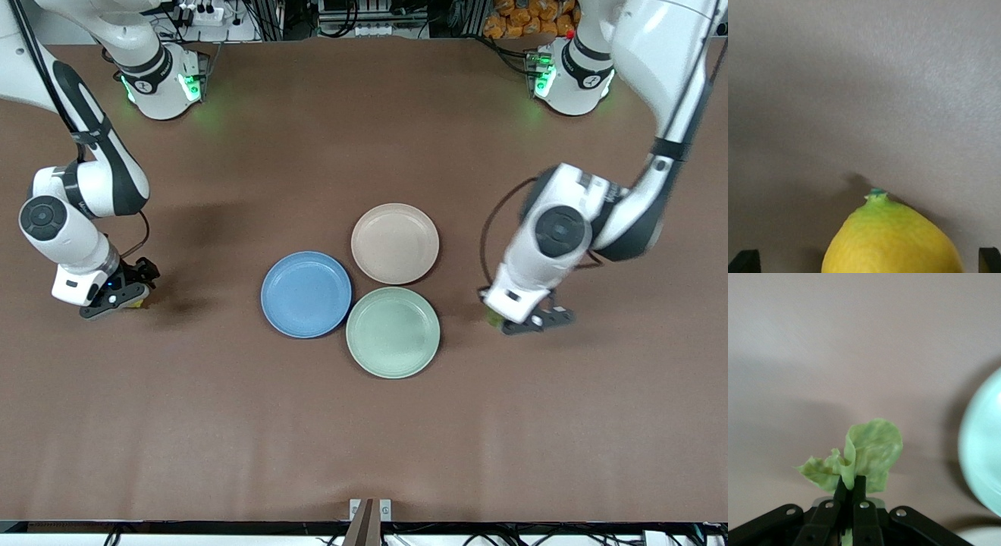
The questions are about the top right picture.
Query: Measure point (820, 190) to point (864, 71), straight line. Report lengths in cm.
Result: 5.7
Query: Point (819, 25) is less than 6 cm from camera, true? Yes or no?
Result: No.
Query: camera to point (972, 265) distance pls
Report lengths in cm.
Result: 17.6
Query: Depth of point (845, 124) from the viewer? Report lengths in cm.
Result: 16.7
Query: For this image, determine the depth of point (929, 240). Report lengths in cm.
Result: 13.9
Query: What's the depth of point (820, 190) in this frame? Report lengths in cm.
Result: 17.2
